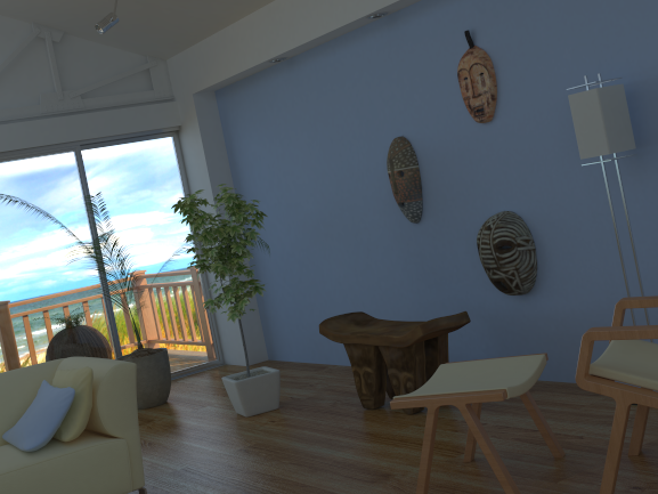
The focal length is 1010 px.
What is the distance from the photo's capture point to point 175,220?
824 cm

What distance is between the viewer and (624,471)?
384 centimetres

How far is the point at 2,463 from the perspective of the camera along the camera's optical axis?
4371 millimetres

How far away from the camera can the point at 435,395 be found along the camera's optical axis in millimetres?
3779

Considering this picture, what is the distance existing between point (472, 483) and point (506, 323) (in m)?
1.80

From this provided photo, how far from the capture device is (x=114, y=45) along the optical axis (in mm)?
7957

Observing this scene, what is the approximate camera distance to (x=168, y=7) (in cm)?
700

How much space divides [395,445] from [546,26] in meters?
2.18

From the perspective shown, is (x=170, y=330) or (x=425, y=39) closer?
(x=425, y=39)

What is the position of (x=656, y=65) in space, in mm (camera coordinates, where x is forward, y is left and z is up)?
(4556, -1457, 810)

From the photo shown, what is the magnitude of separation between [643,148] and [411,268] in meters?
1.98

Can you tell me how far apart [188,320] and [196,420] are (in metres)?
2.04

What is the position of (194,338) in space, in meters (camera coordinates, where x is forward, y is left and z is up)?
(8.28, 1.10, -0.75)

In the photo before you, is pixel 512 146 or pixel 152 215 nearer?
pixel 512 146

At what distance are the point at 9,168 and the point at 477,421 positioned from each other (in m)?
4.94

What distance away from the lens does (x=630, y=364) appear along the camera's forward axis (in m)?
3.65

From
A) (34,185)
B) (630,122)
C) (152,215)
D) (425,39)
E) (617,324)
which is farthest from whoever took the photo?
(152,215)

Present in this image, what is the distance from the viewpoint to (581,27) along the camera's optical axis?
486 centimetres

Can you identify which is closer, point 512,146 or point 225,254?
point 512,146

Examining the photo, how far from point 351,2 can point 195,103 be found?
2321 mm

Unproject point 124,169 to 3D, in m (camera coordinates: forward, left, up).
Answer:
(8.04, 1.64, 0.62)

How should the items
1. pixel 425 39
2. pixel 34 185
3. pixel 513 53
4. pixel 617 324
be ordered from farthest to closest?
pixel 34 185 > pixel 425 39 > pixel 513 53 > pixel 617 324

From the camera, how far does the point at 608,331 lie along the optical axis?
341 centimetres
